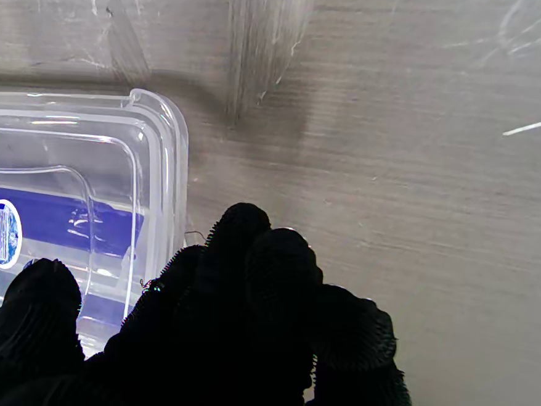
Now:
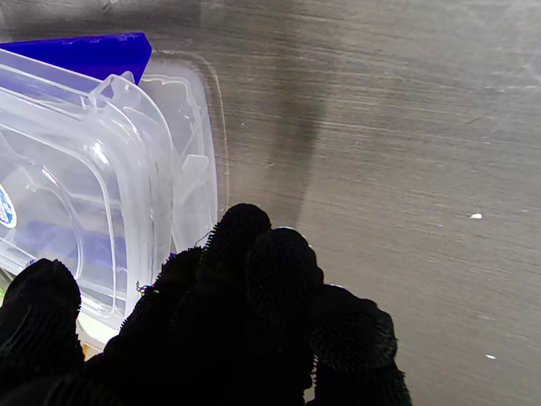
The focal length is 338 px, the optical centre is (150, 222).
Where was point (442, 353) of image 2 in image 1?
hidden
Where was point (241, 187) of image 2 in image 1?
hidden
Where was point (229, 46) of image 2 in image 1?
[189, 202]
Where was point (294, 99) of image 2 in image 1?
hidden
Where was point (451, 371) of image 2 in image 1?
hidden
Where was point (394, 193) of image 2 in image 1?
hidden
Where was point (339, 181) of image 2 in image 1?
hidden
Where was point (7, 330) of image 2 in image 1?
on the gripper
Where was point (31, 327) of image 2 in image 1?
on the gripper
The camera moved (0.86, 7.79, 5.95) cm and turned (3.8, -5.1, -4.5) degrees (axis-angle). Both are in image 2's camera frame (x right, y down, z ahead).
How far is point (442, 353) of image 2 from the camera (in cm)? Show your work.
Same point in image 1: hidden, so can't triangulate
Estimated depth ≈ 22.1 cm
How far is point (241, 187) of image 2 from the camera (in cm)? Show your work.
Same point in image 1: hidden, so can't triangulate
Estimated depth ≈ 19.7 cm
